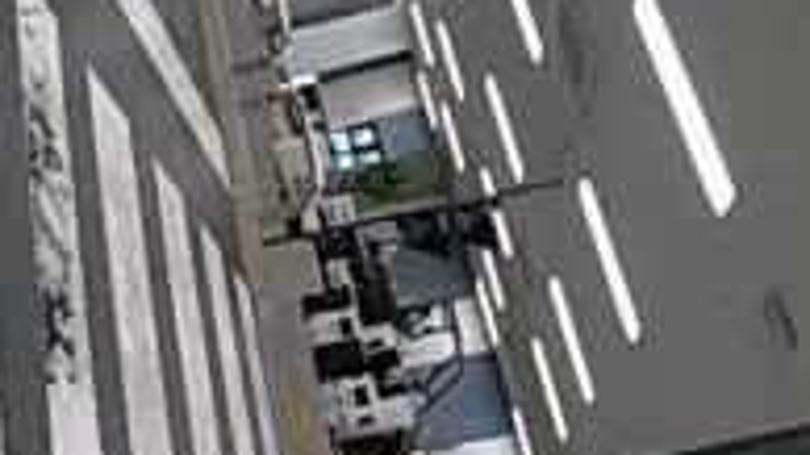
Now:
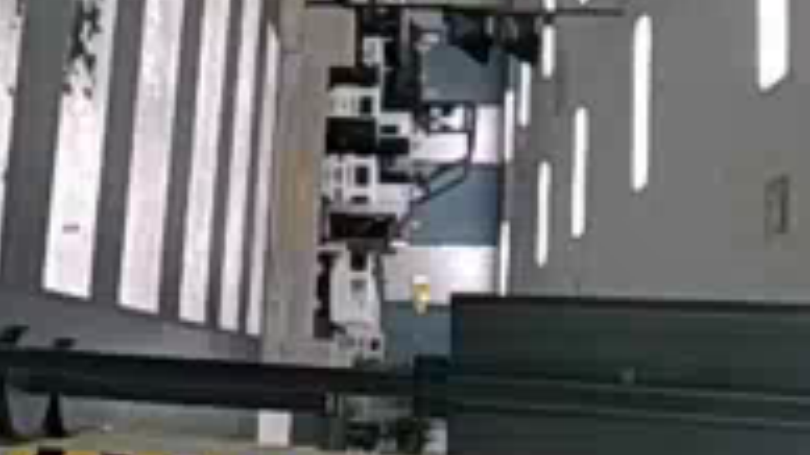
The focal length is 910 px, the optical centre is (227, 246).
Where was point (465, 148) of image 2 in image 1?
[453, 344]
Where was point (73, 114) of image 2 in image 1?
[61, 403]
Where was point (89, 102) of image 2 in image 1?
[76, 386]
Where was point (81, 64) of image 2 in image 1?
[60, 351]
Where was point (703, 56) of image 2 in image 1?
[651, 201]
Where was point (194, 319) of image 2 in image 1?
out of view
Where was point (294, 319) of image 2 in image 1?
out of view
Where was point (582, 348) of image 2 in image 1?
out of view
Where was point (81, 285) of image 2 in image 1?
out of view
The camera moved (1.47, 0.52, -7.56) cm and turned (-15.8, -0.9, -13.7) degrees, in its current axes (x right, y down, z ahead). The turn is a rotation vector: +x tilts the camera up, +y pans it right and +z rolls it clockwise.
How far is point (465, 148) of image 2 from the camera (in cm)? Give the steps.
Match in image 1: (453, 344)
Lens distortion: small
Corrected for the turn = (453, 344) rotated by (15.8, 0.9, 13.7) degrees = (469, 147)
Parallax in x = 469 - 465 = 4 px, too small to triangulate
Depth by eye: about 810.0 cm
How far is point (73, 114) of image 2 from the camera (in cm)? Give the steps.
Match in image 1: (61, 403)
Lens distortion: small
Corrected for the turn = (61, 403) rotated by (15.8, 0.9, 13.7) degrees = (74, 111)
Parallax in y = 111 - 114 = -3 px, too small to triangulate
Depth by eye: about 293.3 cm
